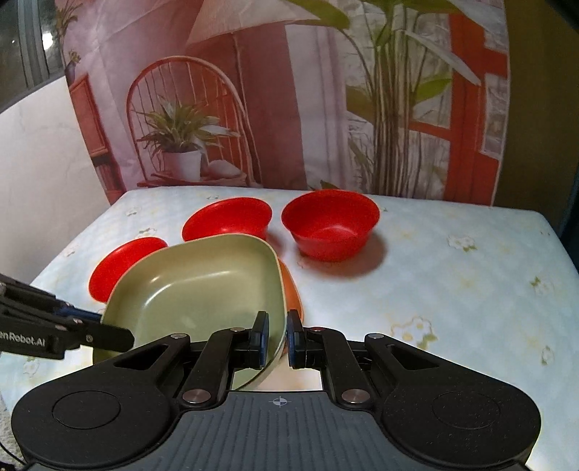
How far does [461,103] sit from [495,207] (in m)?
0.195

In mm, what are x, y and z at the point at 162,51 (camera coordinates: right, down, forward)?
(-270, -471, 464)

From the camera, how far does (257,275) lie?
202mm

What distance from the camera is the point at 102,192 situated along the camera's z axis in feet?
3.391

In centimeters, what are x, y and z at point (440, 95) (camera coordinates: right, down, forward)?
(27.0, -26.0, 33.3)

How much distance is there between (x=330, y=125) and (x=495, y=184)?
0.338 m

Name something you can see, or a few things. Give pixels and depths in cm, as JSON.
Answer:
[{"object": "bowls", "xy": [332, 226], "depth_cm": 37.1}]

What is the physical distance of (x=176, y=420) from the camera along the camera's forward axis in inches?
1.90

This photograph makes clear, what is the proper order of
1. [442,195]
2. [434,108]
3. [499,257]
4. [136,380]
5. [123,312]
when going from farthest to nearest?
1. [442,195]
2. [434,108]
3. [499,257]
4. [123,312]
5. [136,380]

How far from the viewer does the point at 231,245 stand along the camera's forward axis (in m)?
0.211

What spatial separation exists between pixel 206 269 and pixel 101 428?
18.2 centimetres

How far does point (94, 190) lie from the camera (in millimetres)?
1001

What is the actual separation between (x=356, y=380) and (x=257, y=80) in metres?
0.542

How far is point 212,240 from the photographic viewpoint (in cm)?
21.3

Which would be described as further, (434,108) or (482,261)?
(434,108)

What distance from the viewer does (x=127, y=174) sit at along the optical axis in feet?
2.632

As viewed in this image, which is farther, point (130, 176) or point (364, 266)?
point (130, 176)

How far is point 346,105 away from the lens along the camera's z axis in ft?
1.401
